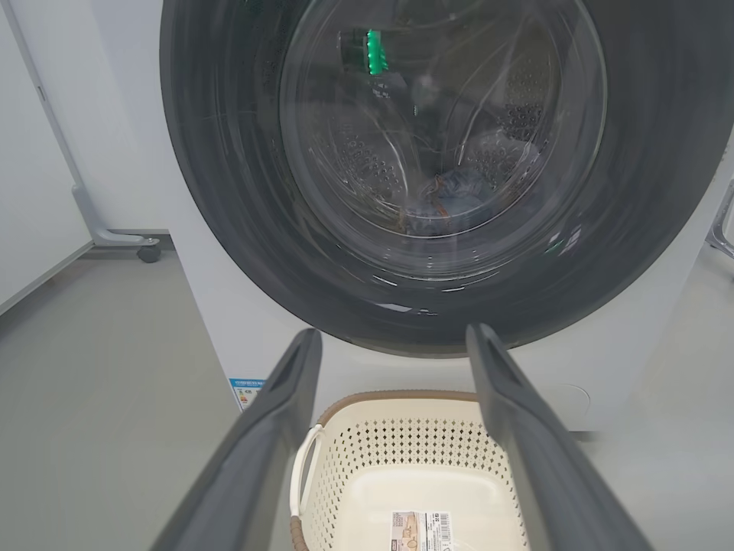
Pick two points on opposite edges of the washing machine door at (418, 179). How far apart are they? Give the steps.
Real span ≈ 48.8 cm
Edges: (184, 179), (711, 179)
Span in the image = 711 − 184 = 527 px
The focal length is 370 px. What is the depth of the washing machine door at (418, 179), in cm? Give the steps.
Distance from the camera = focal length × real span / span in the image = 370 × 48.8 / 527 = 34.3 cm
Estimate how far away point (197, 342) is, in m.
0.782
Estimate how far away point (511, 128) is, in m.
0.381
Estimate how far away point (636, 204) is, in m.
0.347
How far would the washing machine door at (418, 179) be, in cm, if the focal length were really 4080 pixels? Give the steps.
Distance from the camera = focal length × real span / span in the image = 4080 × 48.8 / 527 = 377.8 cm
